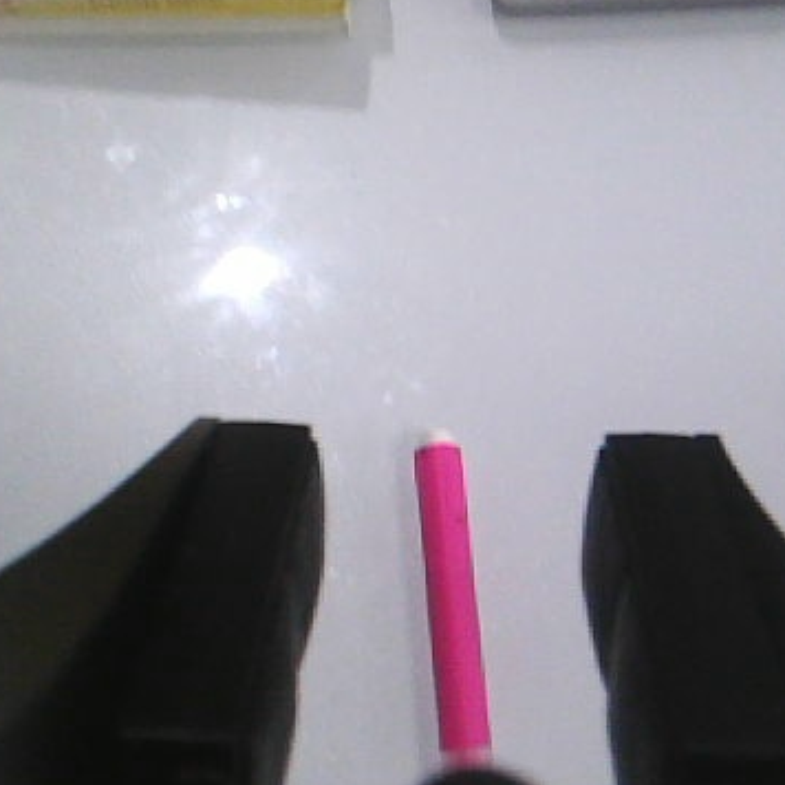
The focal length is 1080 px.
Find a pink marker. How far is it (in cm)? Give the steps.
Pixel: (459, 686)
Edge pixels: (437, 432), (467, 764)
Size in the image = sqrt((467 - 437)^2 + (764 - 432)^2) = 333 px
Physical size: about 10.0 cm
Depth = focal length * physical size / size in the image = 1080 * 10.0 / 333 = 32.4 cm
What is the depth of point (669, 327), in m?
0.40
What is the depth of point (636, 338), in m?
0.40
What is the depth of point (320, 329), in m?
0.39
